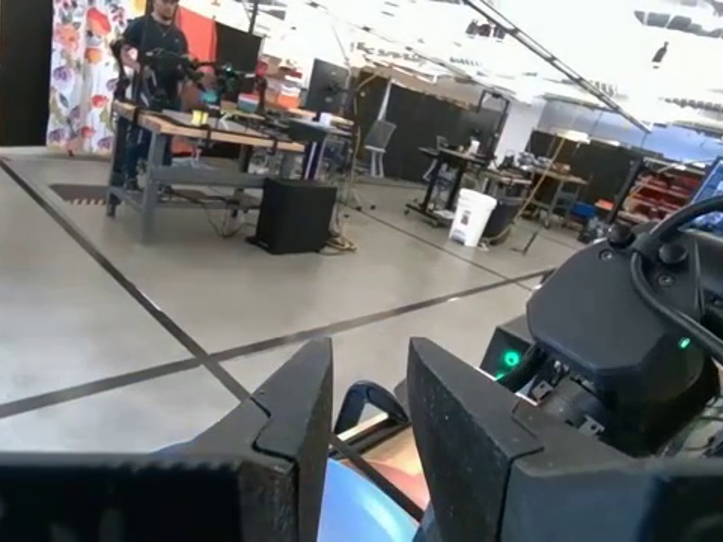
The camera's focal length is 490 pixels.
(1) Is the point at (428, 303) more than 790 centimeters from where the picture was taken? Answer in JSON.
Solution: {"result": false}
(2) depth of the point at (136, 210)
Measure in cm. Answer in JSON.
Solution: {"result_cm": 373.2}
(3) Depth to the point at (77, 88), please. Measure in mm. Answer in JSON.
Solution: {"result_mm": 4700}
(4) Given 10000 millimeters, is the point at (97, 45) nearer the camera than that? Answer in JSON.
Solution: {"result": true}
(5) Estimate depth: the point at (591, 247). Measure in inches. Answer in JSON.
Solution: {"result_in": 9.4}
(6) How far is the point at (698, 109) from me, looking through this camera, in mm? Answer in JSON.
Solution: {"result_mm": 5612}
